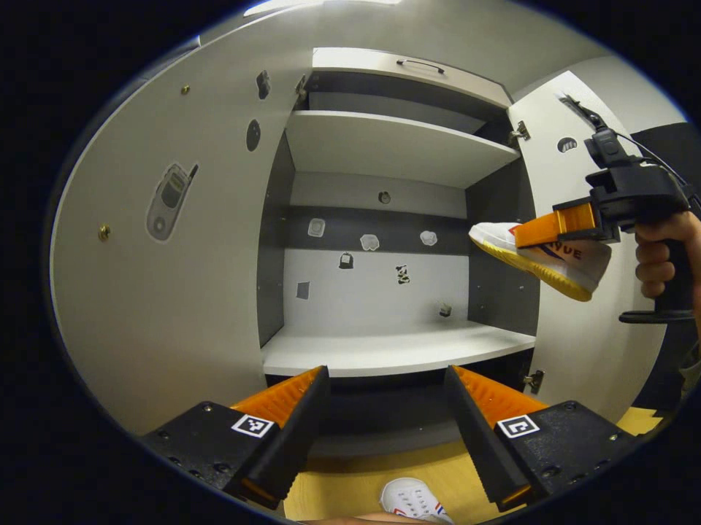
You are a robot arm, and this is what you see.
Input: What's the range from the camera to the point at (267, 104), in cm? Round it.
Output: Estimated at 19 centimetres.
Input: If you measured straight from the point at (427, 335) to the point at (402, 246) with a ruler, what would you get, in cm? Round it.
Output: It's about 25 centimetres.
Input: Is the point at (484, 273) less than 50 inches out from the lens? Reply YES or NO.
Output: YES
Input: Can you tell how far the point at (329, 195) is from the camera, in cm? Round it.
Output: Its depth is about 55 centimetres.
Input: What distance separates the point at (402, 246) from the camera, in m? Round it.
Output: Maybe 0.56 metres.
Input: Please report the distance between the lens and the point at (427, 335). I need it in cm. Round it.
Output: Its depth is about 44 centimetres.
